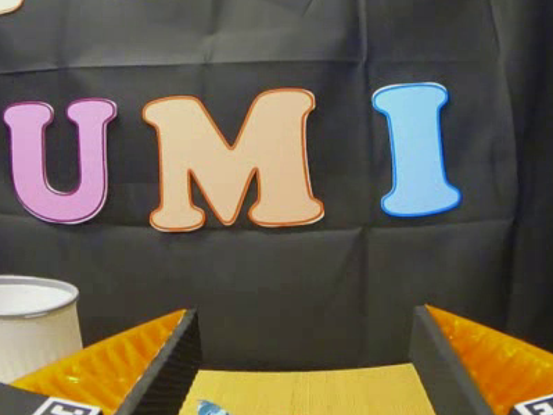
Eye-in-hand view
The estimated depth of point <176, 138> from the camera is 0.947 meters.
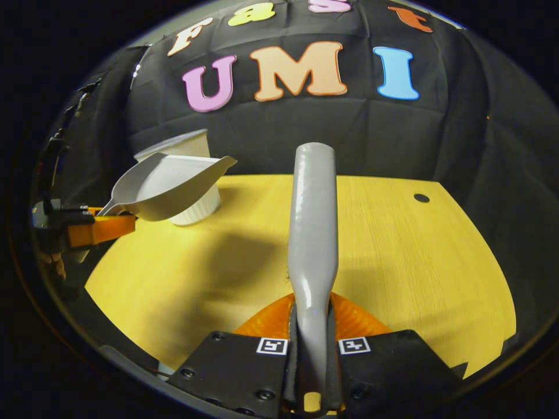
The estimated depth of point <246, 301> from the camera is 0.260 meters.
